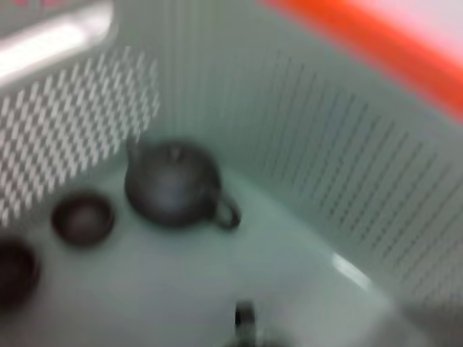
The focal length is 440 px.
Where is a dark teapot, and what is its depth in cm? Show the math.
Location: (173, 183)
Edge pixels: (124, 181), (221, 185)
Span in pixels = sqrt((221 - 124)^2 + (185 - 181)^2) = 97 px
Actual span: about 8.1 cm
Distance from the camera = focal length * actual span / span in pixels = 440 * 8.1 / 97 = 36.7 cm
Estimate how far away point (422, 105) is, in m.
0.251
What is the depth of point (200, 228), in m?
0.379
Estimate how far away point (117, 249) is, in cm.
36.0
